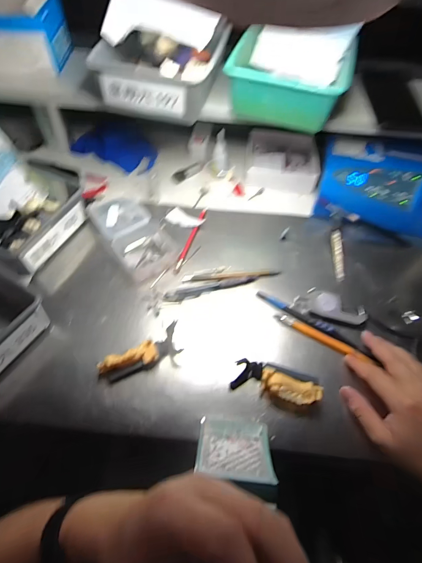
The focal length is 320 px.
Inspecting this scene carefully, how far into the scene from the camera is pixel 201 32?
0.453m

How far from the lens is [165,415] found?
1.233 feet

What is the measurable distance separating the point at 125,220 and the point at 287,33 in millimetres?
395

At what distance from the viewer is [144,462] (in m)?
0.574

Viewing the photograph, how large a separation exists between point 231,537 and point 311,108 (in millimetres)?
466

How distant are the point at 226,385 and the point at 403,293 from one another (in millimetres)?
426

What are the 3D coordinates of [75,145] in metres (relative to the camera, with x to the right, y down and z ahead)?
(-0.266, -0.268, 0.629)

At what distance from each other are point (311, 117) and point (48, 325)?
455 millimetres

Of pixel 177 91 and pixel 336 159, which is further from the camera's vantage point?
pixel 336 159

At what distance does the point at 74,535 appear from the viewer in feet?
0.732

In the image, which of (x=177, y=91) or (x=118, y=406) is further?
(x=177, y=91)

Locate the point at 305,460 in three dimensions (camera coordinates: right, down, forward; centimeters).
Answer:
(13.3, 25.1, 44.9)

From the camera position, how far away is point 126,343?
1.391 ft

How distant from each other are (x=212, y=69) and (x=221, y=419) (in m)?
0.438

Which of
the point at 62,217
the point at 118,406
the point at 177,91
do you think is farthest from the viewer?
the point at 62,217

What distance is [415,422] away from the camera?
329 mm

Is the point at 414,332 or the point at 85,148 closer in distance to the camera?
the point at 414,332

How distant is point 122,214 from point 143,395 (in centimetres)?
27.7

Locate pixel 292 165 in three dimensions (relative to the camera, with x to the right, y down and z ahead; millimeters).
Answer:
(157, -224, 615)

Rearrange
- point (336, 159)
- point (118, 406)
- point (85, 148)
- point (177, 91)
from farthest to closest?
point (85, 148), point (336, 159), point (177, 91), point (118, 406)

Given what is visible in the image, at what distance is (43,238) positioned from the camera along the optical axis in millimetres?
456

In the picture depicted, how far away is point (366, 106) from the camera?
0.498 metres

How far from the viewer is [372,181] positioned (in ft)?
1.684
